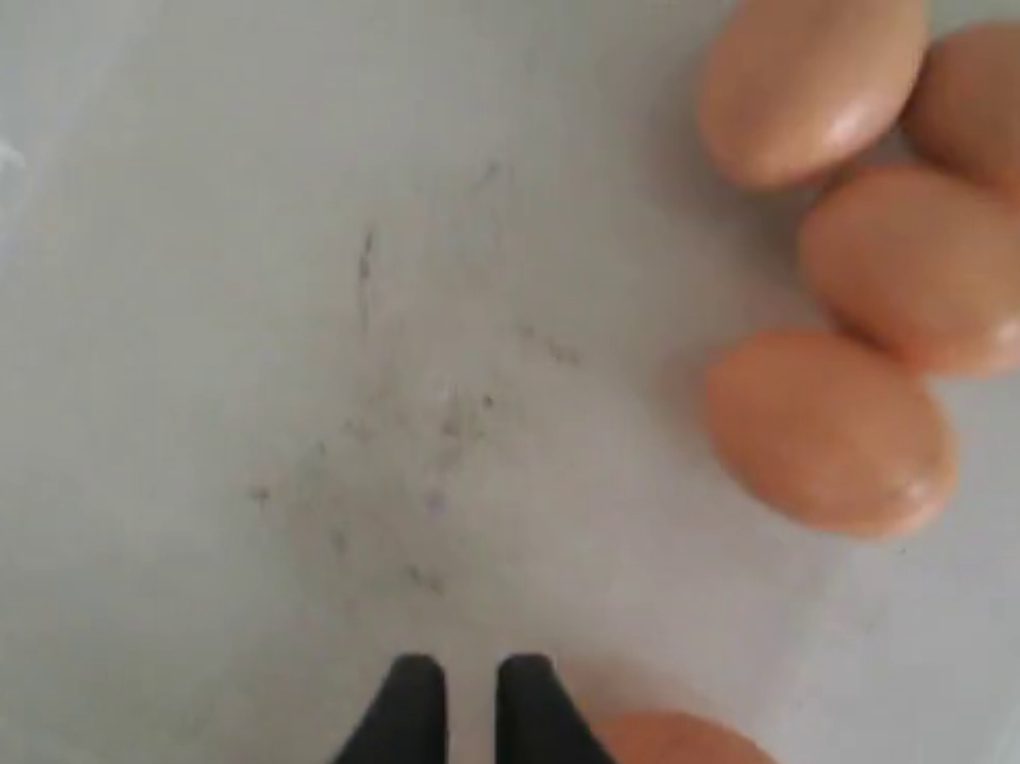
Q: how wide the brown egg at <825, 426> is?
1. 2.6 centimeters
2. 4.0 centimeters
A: 2
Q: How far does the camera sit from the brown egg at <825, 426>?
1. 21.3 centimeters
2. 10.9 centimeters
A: 1
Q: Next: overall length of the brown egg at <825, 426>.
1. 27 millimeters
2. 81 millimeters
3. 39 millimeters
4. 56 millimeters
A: 4
